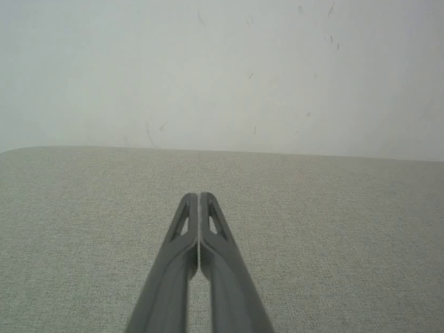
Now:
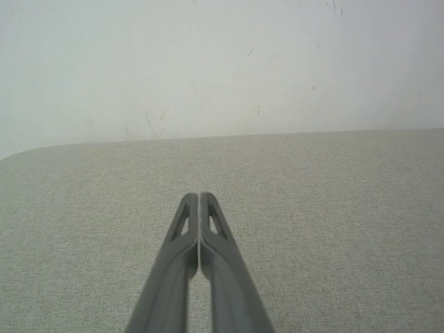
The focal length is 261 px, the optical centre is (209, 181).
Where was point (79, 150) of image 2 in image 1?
[78, 151]
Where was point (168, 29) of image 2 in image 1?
[176, 46]
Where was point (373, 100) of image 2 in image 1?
[364, 130]
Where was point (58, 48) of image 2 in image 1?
[68, 53]
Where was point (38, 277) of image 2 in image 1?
[26, 265]
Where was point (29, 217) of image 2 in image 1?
[22, 207]
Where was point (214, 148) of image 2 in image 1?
[211, 160]
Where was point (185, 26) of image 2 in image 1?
[192, 45]
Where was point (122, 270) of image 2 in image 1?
[113, 264]
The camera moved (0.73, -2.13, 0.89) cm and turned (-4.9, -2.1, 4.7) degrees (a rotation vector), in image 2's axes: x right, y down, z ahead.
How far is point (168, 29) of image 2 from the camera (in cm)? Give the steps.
Same point in image 1: (176, 46)
Lens distortion: small
With the camera's turn undone = (176, 46) rotated by (4.9, 2.1, -4.7) degrees = (172, 20)
Disparity in y = 20 - 29 = -9 px, too small to triangulate
Depth by eye ≈ 53.0 cm
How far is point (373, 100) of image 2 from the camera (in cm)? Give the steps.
Same point in image 1: (364, 130)
Lens distortion: small
With the camera's turn undone = (364, 130) rotated by (4.9, 2.1, -4.7) degrees = (375, 91)
Disparity in y = 91 - 100 = -9 px, too small to triangulate
Depth by eye ≈ 62.9 cm
